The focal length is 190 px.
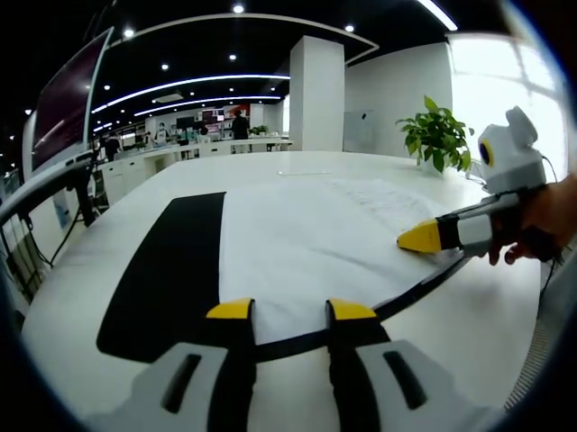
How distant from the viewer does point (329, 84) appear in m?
2.40

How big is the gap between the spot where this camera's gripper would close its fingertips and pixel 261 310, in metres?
0.02

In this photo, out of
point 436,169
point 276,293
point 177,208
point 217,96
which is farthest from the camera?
point 217,96

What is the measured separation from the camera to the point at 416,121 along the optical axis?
69.4 centimetres

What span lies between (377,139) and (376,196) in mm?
3128

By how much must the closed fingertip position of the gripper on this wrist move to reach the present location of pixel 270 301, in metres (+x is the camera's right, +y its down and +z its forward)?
(-0.018, 0.002, 0.008)

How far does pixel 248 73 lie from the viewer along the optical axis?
3866mm

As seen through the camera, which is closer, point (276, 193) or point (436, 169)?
point (276, 193)

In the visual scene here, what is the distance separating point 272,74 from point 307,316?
18.112ft

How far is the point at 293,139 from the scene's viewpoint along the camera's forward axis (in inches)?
116.35

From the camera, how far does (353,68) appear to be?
3.01 meters

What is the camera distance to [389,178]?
501mm

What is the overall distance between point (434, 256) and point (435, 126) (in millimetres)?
815

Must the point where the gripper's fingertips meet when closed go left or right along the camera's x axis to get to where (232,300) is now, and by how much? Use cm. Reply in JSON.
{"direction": "left", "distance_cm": 4.6}

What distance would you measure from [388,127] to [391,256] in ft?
10.50

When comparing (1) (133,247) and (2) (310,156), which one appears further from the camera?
(2) (310,156)

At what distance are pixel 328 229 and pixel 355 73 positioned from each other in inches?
170.55

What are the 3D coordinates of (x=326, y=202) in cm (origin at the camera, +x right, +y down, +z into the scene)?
(5.4, -1.9, 28.0)

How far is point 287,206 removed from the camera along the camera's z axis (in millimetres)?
275

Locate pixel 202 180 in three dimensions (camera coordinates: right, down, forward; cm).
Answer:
(-22.9, -9.2, 45.1)

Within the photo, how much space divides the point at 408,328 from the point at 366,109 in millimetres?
3754

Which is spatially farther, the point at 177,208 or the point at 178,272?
the point at 177,208

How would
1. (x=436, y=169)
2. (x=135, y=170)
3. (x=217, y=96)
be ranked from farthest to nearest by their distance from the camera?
1. (x=217, y=96)
2. (x=135, y=170)
3. (x=436, y=169)

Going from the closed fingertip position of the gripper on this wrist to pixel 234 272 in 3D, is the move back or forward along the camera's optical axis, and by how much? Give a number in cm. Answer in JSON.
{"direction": "forward", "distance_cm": 3.6}

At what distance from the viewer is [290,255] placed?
0.17 meters

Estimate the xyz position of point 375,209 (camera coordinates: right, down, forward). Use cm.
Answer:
(12.3, -0.9, 25.6)

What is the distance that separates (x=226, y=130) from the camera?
4.29 metres
